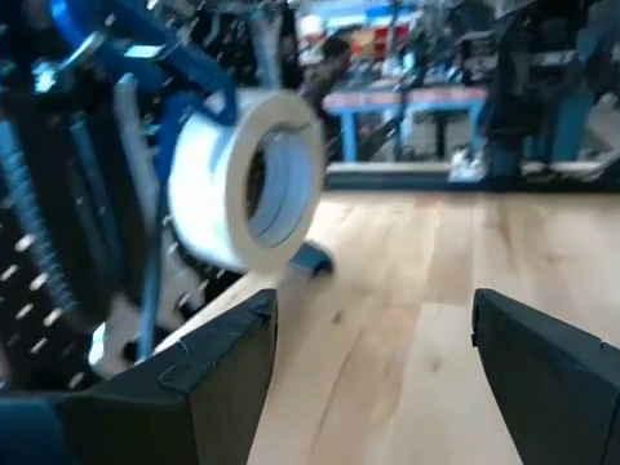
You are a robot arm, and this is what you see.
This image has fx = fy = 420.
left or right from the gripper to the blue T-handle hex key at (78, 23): Left.
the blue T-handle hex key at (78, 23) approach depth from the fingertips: 0.048 metres.
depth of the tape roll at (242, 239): 0.243 metres.
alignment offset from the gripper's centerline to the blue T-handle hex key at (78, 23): Left by 0.094 metres, then up by 0.074 metres.
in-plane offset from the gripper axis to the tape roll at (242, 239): Left by 0.069 metres, then down by 0.029 metres.
